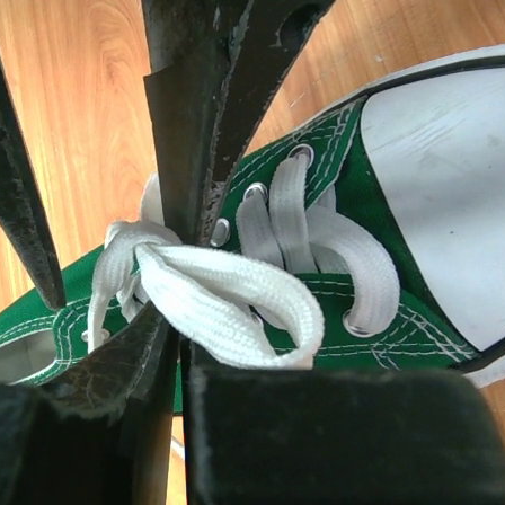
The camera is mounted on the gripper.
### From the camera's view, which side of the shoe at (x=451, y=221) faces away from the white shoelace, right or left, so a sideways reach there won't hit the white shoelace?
right

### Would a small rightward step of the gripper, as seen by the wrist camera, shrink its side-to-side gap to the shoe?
yes

